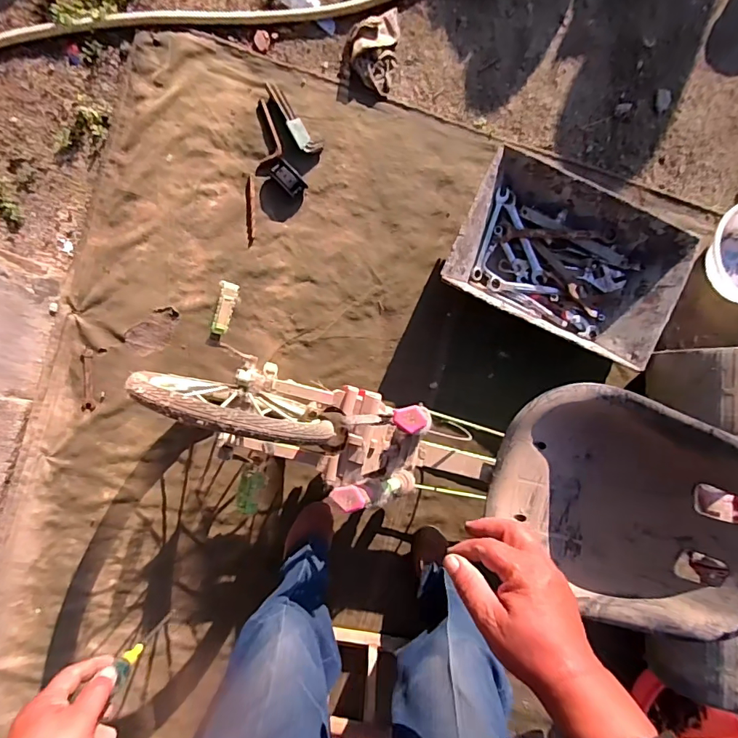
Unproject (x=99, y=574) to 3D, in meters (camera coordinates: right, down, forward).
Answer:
(-0.620, 0.474, 1.038)

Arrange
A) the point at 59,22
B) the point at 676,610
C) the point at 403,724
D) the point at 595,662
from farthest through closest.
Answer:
1. the point at 59,22
2. the point at 676,610
3. the point at 403,724
4. the point at 595,662

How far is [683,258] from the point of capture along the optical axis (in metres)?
1.012

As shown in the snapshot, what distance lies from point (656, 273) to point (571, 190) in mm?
248

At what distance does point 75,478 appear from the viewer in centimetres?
102.7

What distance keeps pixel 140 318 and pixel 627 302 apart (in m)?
1.067

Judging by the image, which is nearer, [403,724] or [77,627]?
[403,724]

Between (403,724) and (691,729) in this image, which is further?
(691,729)

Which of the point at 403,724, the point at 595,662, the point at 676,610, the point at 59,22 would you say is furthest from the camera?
the point at 59,22

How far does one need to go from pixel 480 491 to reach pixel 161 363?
2.430ft

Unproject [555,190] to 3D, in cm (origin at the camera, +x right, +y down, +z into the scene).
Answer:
(38.7, -36.8, 103.5)

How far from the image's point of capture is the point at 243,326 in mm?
1057

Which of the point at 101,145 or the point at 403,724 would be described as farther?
the point at 101,145

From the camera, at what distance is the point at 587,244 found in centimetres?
108.1

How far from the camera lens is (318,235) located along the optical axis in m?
1.076

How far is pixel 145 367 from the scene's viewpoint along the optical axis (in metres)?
1.045

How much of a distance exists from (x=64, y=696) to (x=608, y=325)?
111.8 centimetres

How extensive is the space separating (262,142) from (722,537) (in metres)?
1.134

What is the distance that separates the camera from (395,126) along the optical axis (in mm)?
1078

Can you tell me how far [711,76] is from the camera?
1.156 meters

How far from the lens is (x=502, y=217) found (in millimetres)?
1063

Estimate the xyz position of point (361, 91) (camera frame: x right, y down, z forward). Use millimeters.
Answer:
(-20, -600, 1084)

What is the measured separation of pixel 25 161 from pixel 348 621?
1.241 meters
